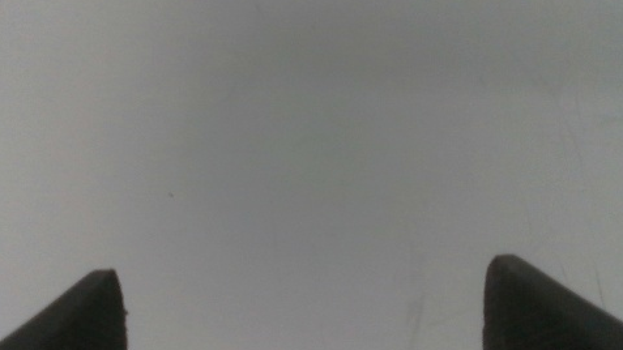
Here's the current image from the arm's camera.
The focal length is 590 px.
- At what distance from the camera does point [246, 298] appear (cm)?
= 30.3
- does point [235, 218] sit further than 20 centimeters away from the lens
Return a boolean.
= true
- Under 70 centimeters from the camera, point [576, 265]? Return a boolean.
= true
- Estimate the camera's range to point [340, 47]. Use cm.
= 35.0
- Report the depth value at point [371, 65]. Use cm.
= 34.6
